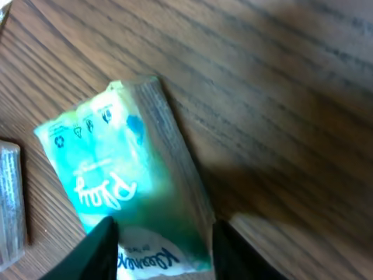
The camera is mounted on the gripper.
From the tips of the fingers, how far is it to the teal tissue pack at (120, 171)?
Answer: Straight-line range from the fingertips to the teal tissue pack at (120, 171): 0.031 meters.
